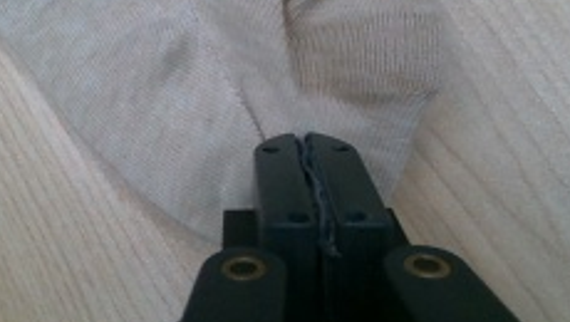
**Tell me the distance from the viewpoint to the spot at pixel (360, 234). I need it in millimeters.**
Roughly 66 millimeters from the viewpoint.

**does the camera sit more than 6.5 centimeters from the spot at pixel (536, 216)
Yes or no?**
yes

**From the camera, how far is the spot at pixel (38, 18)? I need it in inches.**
About 5 inches.

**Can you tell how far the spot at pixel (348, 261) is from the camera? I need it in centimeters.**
It's roughly 7 centimeters from the lens.

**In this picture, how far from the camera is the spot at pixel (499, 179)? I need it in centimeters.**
Somewhere near 11 centimeters.

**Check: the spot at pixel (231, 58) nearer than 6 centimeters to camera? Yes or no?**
no

